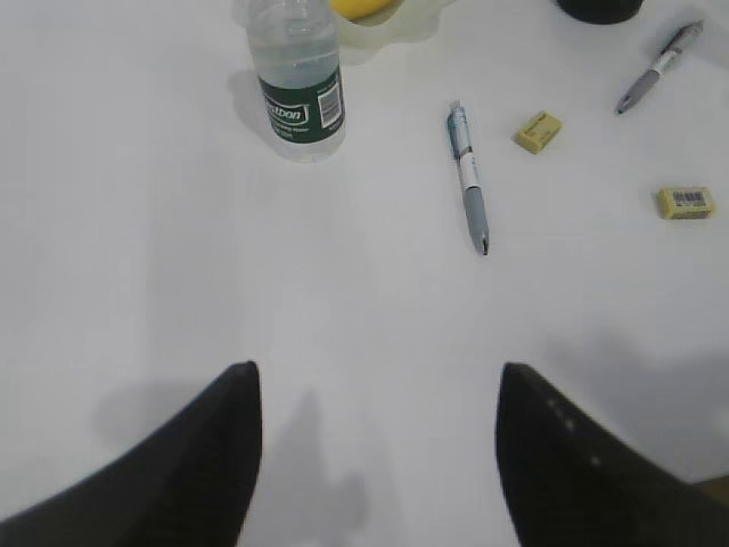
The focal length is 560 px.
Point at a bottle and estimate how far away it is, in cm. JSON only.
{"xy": [292, 33], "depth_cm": 34.8}
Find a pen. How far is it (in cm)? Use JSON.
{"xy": [459, 133], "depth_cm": 43.3}
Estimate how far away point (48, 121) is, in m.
0.465
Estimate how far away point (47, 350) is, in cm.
35.6
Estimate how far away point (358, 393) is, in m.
0.335
